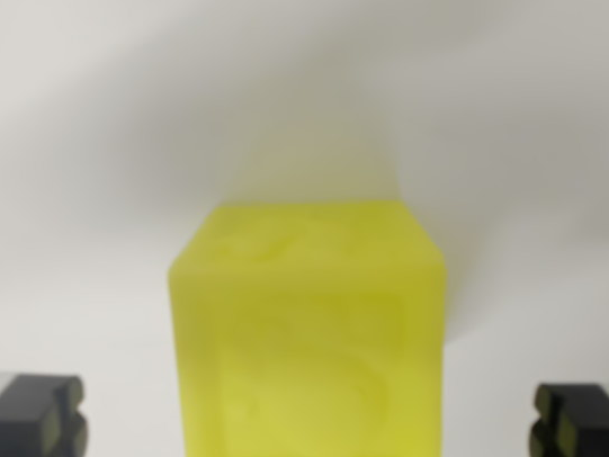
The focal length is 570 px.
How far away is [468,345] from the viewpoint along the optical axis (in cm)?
16.6

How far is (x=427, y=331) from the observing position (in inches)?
4.49

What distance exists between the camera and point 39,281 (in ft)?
0.55

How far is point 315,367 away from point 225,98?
0.08 m

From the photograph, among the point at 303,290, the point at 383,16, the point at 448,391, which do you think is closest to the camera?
the point at 303,290

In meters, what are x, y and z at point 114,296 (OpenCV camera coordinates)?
(-0.055, 0.020, 0.167)

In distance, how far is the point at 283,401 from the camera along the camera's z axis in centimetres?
11.9

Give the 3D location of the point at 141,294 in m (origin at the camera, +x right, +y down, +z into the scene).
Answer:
(-0.047, 0.019, 0.167)

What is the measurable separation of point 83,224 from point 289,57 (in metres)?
0.07

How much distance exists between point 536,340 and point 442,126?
0.07 meters

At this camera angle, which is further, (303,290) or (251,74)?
(251,74)

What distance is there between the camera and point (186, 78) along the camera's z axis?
15.1cm

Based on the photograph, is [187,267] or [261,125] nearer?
[187,267]

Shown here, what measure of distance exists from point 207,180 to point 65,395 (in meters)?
0.07

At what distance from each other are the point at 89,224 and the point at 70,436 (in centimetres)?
7.4

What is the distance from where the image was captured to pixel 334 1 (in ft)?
0.47

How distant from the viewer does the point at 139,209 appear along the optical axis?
16.0 centimetres

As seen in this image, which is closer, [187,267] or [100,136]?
[187,267]

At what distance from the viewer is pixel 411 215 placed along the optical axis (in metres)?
0.15

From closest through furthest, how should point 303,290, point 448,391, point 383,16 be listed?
1. point 303,290
2. point 383,16
3. point 448,391

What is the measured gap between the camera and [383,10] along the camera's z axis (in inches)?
5.71

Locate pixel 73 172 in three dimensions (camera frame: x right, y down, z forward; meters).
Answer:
(-0.063, -0.015, 0.158)

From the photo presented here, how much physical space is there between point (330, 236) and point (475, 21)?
0.07m
